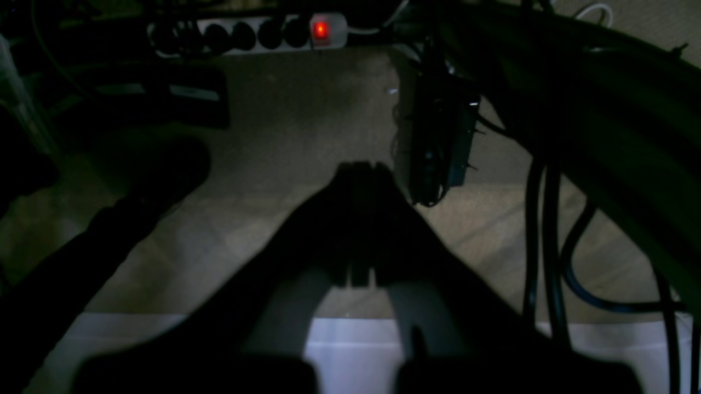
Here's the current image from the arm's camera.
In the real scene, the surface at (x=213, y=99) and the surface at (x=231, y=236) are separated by 36.3 centimetres, point to point.
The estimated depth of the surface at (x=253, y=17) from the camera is 42.3 centimetres.
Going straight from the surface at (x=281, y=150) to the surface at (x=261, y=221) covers 21.0 centimetres.
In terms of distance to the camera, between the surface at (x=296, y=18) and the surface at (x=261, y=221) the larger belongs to the surface at (x=261, y=221).
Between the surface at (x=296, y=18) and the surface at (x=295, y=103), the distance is 16.3 centimetres.
